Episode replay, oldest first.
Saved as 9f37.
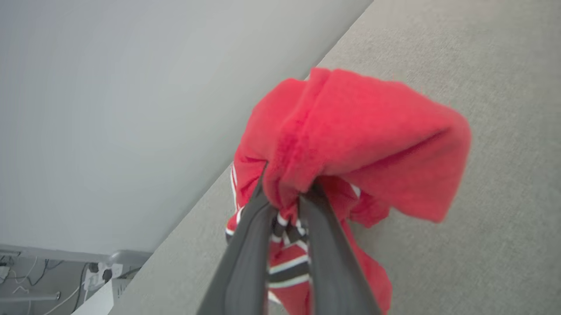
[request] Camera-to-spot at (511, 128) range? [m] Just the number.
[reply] 0.218
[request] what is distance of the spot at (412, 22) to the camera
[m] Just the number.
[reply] 0.360
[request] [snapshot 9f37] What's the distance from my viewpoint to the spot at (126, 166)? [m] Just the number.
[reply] 0.447
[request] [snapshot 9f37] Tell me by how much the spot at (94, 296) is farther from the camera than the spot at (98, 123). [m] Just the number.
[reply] 0.227
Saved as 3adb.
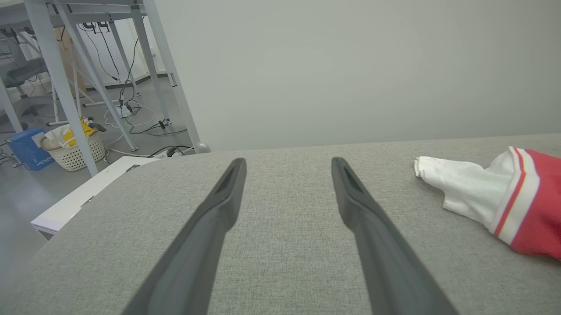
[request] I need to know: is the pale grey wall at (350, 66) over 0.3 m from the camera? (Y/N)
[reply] Y.
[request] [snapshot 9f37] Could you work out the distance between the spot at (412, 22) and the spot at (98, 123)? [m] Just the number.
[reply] 0.580
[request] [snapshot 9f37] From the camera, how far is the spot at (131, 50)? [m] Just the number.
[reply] 0.351
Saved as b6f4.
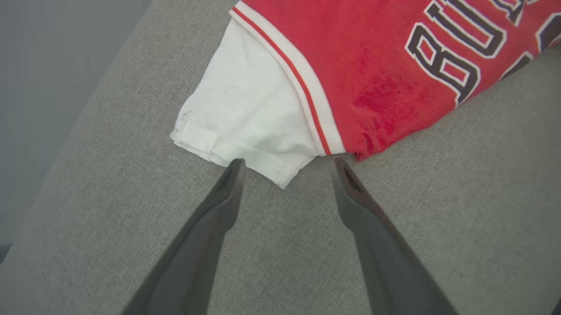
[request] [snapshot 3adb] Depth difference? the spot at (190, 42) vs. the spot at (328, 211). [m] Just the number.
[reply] 0.269
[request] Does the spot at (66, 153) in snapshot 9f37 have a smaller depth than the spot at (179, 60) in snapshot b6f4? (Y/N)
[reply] N.
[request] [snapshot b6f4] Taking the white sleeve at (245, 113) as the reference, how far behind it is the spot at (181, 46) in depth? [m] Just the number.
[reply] 0.029
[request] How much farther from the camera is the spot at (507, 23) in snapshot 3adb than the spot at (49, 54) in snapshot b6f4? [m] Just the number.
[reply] 0.099
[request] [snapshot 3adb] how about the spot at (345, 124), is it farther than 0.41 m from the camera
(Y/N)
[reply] Y.
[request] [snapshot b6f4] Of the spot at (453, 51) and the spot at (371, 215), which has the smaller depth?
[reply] spot at (371, 215)
